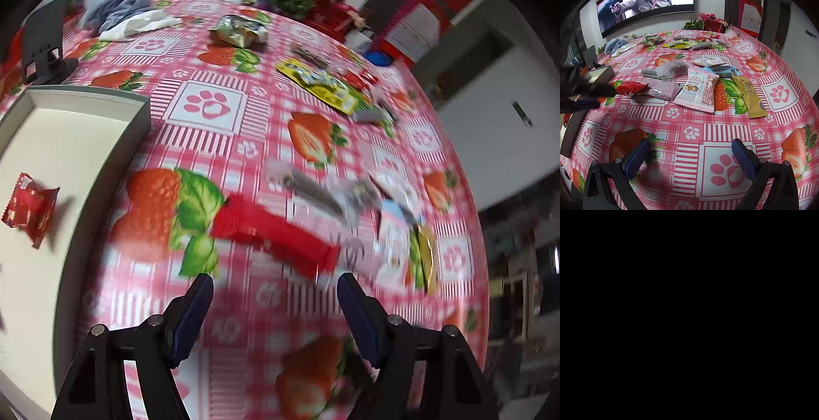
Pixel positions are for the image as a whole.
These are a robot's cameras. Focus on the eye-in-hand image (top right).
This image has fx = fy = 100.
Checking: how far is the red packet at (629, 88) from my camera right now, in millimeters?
141 millimeters.
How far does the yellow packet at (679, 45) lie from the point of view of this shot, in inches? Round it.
12 inches, roughly.
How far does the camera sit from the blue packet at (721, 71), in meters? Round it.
0.18 meters from the camera.
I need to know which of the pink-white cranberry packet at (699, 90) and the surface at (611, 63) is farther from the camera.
My answer is the surface at (611, 63).
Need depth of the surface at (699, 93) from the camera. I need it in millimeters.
140 millimeters from the camera.
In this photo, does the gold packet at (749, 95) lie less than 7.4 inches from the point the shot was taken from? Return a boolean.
true
